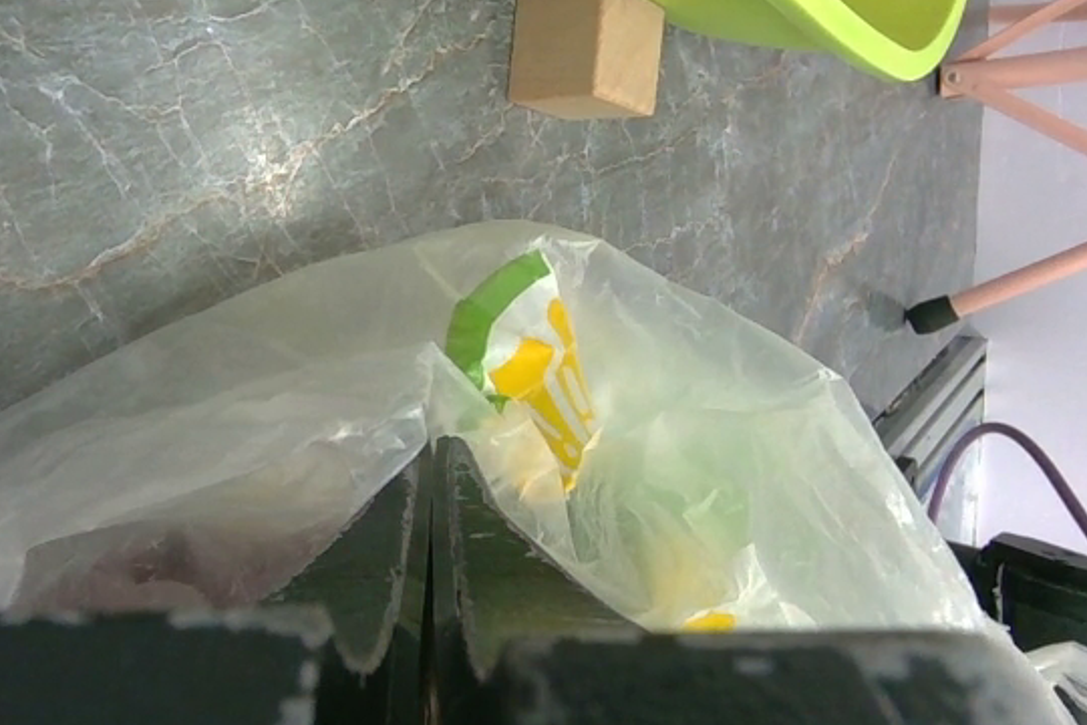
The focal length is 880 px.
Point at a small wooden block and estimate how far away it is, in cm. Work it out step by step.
Location: (588, 27)
Edge pixels: (515, 42), (659, 54)
Apparent size = √((659 - 515)² + (54 - 42)²) = 144 px
True size ≈ 4.0 cm
Depth = focal length · true size / apparent size = 880 · 4.0 / 144 = 24.4 cm
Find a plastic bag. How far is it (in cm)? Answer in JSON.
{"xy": [689, 470], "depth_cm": 17.2}
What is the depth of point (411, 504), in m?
0.11
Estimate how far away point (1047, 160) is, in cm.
61.3
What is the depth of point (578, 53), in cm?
22.7
